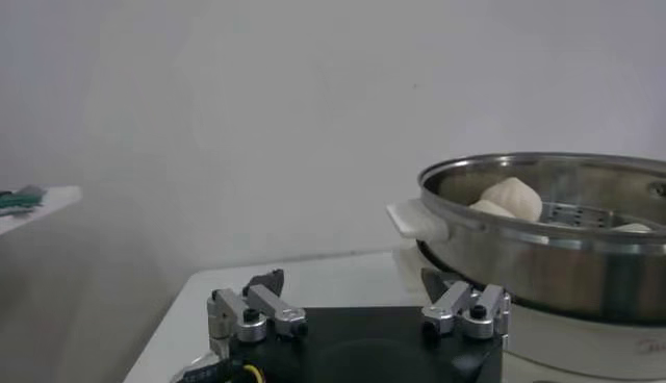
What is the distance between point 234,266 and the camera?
2.308 feet

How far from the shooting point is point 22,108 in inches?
23.53

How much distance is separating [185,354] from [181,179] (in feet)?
1.04

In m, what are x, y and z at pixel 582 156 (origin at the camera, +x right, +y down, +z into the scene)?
(0.334, -0.054, 0.456)

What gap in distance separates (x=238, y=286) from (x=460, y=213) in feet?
1.51

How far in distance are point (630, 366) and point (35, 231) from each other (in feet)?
2.93

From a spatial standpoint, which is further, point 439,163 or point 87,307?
point 87,307

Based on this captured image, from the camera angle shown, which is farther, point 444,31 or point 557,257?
point 444,31

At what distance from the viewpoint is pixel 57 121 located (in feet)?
1.99

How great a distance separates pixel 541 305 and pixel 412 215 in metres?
0.13

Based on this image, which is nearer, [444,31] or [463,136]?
[444,31]

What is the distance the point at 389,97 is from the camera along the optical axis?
637 mm

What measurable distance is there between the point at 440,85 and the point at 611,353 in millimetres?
502

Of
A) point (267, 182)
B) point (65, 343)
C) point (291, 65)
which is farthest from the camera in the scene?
point (65, 343)

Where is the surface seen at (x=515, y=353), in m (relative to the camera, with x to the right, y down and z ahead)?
(0.155, 0.133, 0.290)

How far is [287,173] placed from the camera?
661 millimetres

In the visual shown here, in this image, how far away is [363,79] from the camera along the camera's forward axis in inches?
24.60

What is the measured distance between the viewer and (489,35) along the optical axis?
620mm

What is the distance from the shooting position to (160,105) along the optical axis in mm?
613

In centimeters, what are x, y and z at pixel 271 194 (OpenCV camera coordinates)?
(-12.1, -0.6, 67.0)

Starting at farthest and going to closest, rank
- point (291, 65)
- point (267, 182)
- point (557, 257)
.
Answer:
point (267, 182) → point (291, 65) → point (557, 257)

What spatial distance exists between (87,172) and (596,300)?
0.77 meters

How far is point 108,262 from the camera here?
0.69 metres
